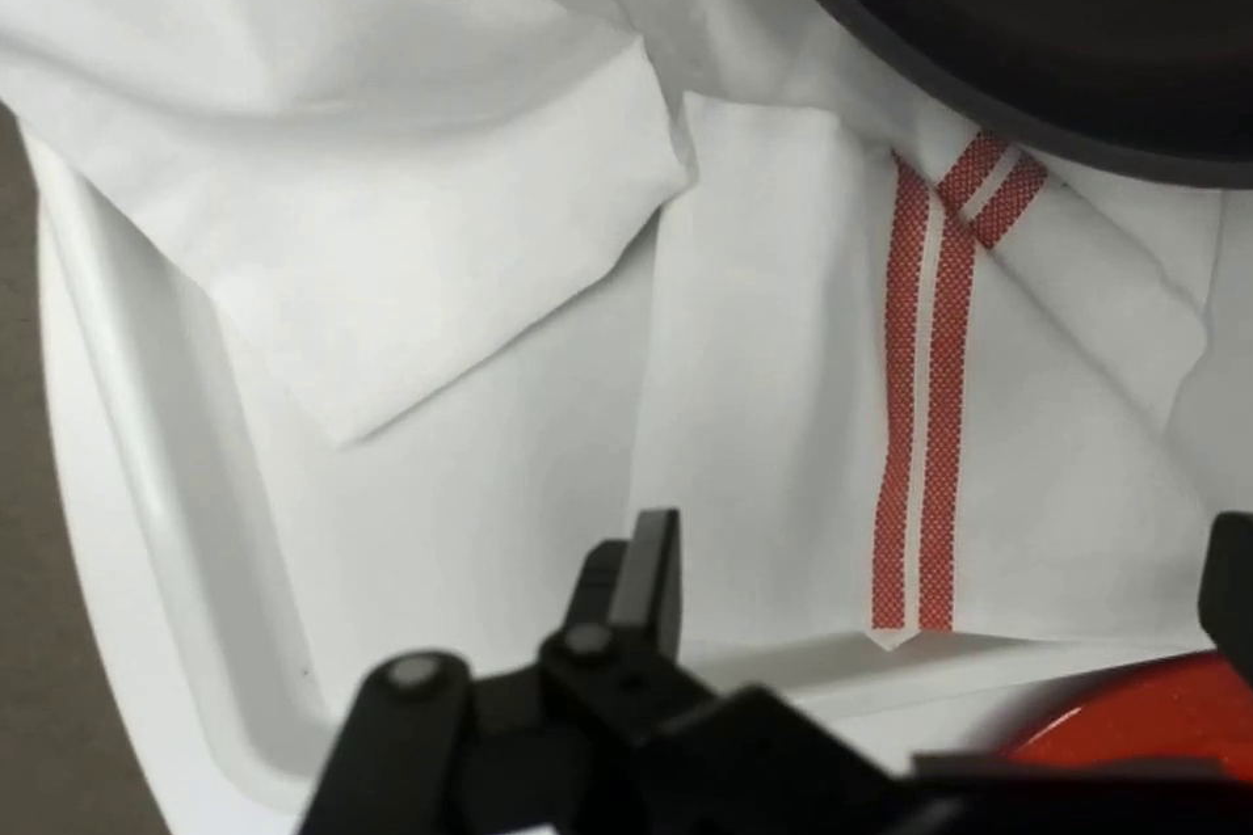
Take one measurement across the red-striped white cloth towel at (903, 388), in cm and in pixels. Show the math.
Physical span ≈ 14.9 cm
Opposite edges: (648, 362), (1165, 415)
Apparent span = √((1165 − 648)² + (415 − 362)²) = 520 px
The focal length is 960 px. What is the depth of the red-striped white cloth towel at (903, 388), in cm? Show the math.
Distance from the camera = focal length × physical span / apparent span = 960 × 14.9 / 520 = 27.5 cm
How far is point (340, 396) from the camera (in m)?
0.283
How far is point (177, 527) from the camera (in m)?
0.281
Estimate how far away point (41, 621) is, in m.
1.062
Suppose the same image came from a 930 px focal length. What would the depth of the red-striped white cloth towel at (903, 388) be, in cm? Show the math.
Distance from the camera = focal length × physical span / apparent span = 930 × 14.9 / 520 = 26.6 cm
